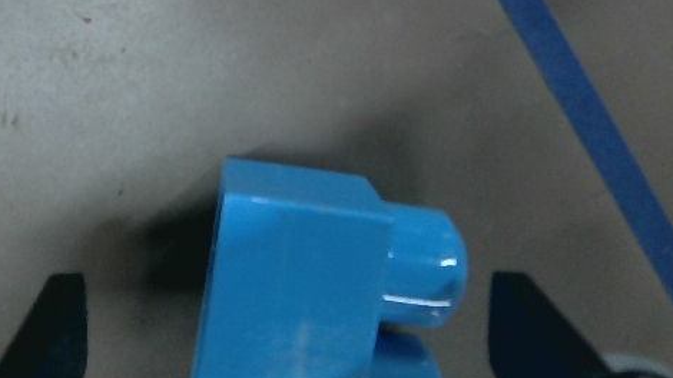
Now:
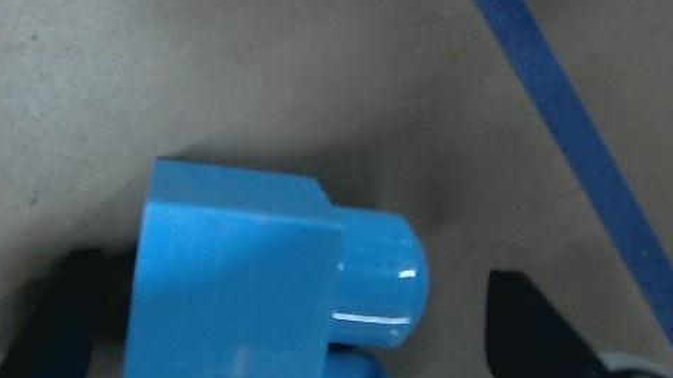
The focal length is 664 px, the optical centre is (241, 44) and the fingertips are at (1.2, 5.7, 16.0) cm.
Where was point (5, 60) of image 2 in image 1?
[98, 70]
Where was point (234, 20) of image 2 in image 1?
[294, 36]
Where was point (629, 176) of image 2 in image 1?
[652, 180]
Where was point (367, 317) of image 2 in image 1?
[412, 299]
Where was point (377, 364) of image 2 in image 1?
[421, 343]
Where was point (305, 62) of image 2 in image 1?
[356, 72]
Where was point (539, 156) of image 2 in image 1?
[568, 160]
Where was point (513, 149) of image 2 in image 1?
[544, 153]
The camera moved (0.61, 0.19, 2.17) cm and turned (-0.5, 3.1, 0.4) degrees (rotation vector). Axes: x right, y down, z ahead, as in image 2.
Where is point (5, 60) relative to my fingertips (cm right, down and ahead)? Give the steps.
In image 1: (98, 70)
Lens distortion: small
Corrected for the turn = (98, 70) rotated by (0.5, -3.1, -0.4) degrees = (60, 66)
Parallax in x = 60 − 5 = 55 px
Pixels from centre = 60 − 241 = -181 px
Depth = (focal length × move right − pixels from centre × move ahead) / parallax = (664 × 0.61 − (-181) × 2.17) / 55 = (405.04 − (-392.77)) / 55 = 797.81 / 55 = 14.5 cm
Right of the camera = (x − centre x) × depth / focal length = (5 − 241) × 14.5 / 664 = -5.2 cm
Down from the camera = (y − centre y) × depth / focal length = (60 − 44) × 14.5 / 664 = 0.3 cm
From the fingertips = (right, down, depth) − fingertips = (-5.2, 0.3, 14.5) − (1.2, 5.7, 16.0) = (-6.4, -5.4, -1.5) cm
Would the fingertips close on that exact spot? no
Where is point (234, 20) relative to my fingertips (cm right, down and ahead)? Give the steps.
In image 1: (294, 36)
Lens distortion: small
Corrected for the turn = (294, 36) rotated by (0.5, -3.1, -0.4) degrees = (258, 30)
Parallax in x = 258 − 234 = 24 px
Pixels from centre = 258 − 241 = 17 px
Depth = (focal length × move right − pixels from centre × move ahead) / parallax = (664 × 0.61 − 17 × 2.17) / 24 = (405.04 − 36.89) / 24 = 368.15 / 24 = 15.3 cm
Right of the camera = (x − centre x) × depth / focal length = (234 − 241) × 15.3 / 664 = -0.2 cm
Down from the camera = (y − centre y) × depth / focal length = (20 − 44) × 15.3 / 664 = -0.6 cm
From the fingertips = (right, down, depth) − fingertips = (-0.2, -0.6, 15.3) − (1.2, 5.7, 16.0) = (-1.4, -6.3, -0.7) cm
Would the fingertips close on that exact spot? no
